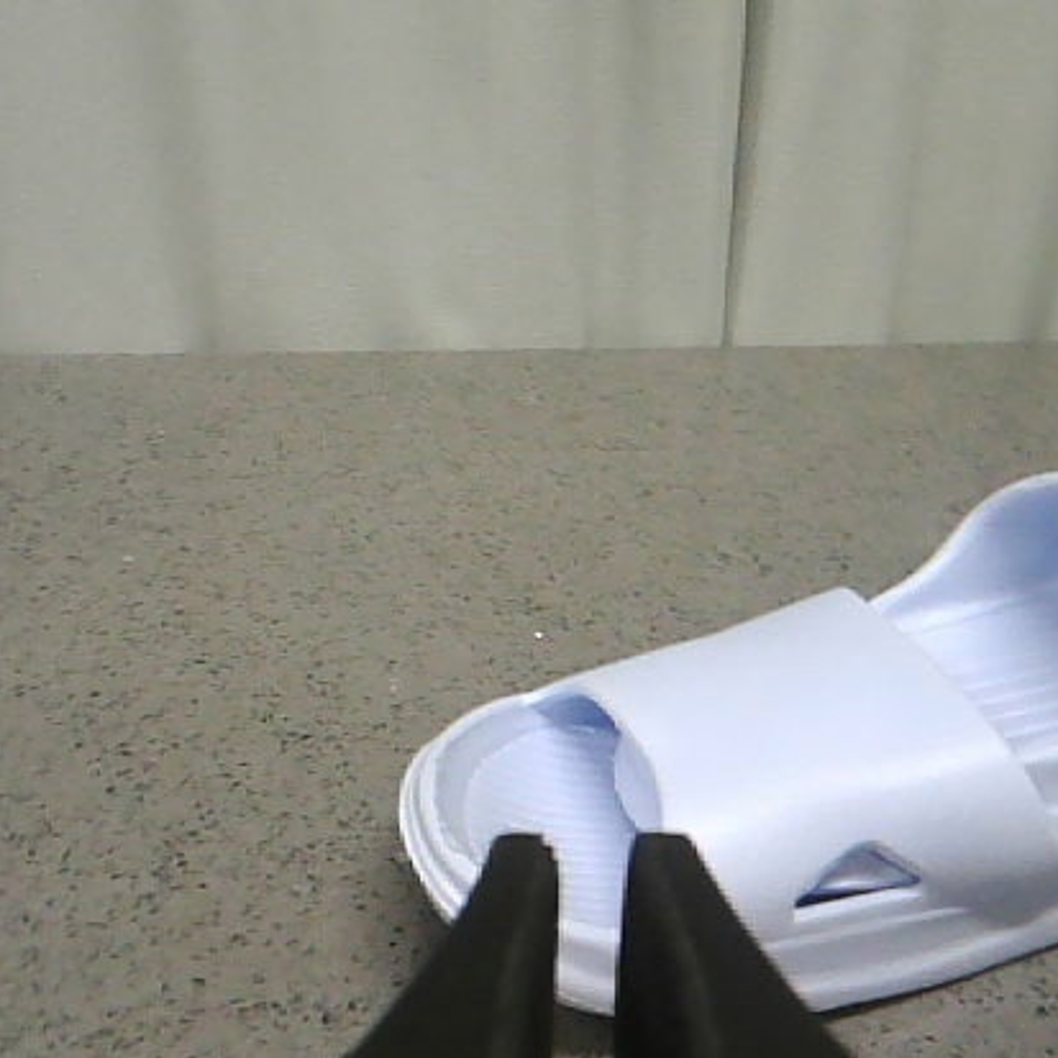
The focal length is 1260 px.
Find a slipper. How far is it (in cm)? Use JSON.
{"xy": [897, 754], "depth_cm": 26.5}
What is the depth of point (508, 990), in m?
0.08
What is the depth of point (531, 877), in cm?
10.1
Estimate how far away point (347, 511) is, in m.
0.45
